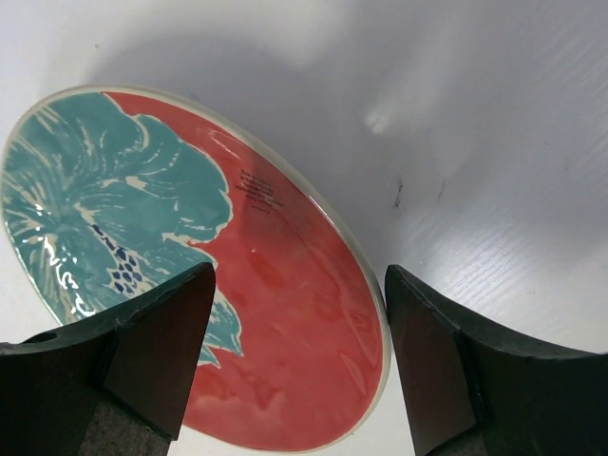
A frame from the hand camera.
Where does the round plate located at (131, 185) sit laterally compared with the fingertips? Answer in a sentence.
The left-right offset of the round plate located at (131, 185) with respect to the end effector is 7.6 centimetres to the left.

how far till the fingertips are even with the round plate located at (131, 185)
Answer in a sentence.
The forward offset of the round plate located at (131, 185) from the gripper's fingertips along the tool axis is 4.0 centimetres.

